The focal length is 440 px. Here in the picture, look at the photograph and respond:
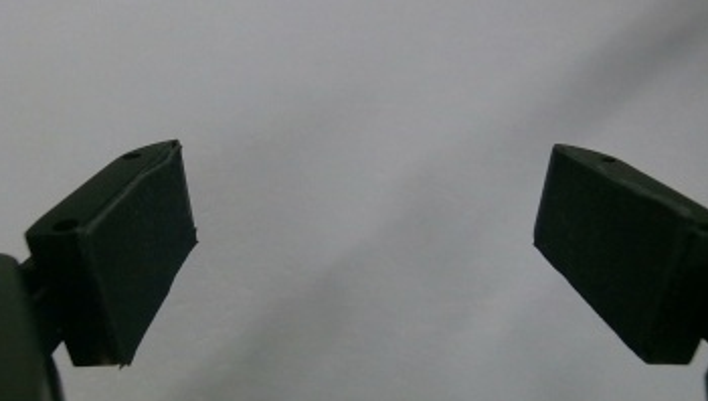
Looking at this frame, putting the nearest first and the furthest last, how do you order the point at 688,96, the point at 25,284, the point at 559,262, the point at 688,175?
the point at 25,284, the point at 559,262, the point at 688,175, the point at 688,96

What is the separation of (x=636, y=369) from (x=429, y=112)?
12.0 cm

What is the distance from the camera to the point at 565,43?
21.8 centimetres

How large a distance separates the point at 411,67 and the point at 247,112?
3.06 inches

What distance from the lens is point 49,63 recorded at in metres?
0.194

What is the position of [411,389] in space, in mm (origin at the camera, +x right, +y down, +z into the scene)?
(18, 59, 136)

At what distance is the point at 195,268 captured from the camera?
0.151 meters

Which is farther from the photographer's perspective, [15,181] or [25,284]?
[15,181]

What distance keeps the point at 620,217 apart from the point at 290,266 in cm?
10.4

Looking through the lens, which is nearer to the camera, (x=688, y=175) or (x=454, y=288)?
(x=454, y=288)

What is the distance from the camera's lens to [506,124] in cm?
19.1

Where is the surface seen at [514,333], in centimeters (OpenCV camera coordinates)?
(5.4, 4.4, 14.7)

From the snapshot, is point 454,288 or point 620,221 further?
point 454,288

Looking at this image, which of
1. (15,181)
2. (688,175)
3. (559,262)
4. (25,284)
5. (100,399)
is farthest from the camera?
(688,175)

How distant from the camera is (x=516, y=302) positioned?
0.152 metres

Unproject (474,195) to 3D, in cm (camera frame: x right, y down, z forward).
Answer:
(4.7, -0.2, 17.3)

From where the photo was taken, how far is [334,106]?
0.191m

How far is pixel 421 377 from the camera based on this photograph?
0.453 ft

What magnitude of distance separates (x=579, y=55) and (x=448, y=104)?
7.5 centimetres

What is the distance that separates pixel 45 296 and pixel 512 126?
0.579 feet

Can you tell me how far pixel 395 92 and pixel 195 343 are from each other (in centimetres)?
13.1

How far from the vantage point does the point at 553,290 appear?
15.5cm

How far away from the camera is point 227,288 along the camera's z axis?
0.487 feet
